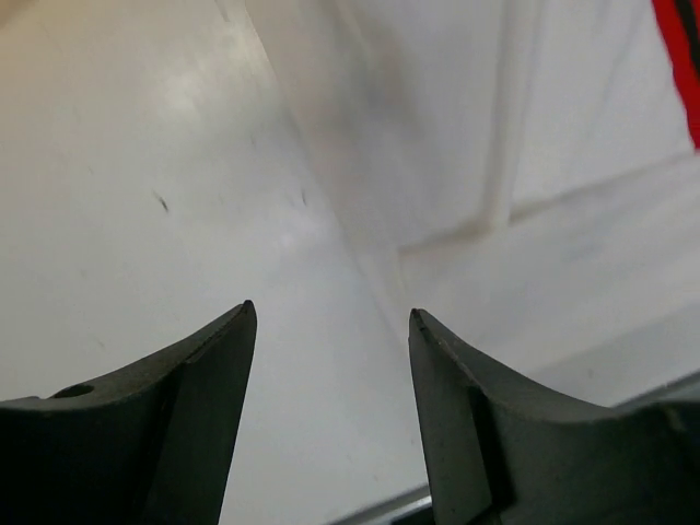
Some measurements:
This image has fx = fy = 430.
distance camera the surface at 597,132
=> The z-distance from the camera to the surface at 597,132 is 237 mm.
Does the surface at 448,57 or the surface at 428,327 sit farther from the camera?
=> Of the pair the surface at 448,57 and the surface at 428,327, the one farther out is the surface at 448,57.
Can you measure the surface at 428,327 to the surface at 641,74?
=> Going straight from the surface at 428,327 to the surface at 641,74 covers 204 mm.
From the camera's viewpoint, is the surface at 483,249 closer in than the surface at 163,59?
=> no
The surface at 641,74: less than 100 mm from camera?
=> no
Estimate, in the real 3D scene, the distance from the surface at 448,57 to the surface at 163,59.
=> Taking depth into account, the surface at 448,57 and the surface at 163,59 are 141 mm apart.
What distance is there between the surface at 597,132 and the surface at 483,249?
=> The surface at 483,249 lies at a distance from the surface at 597,132 of about 90 mm.
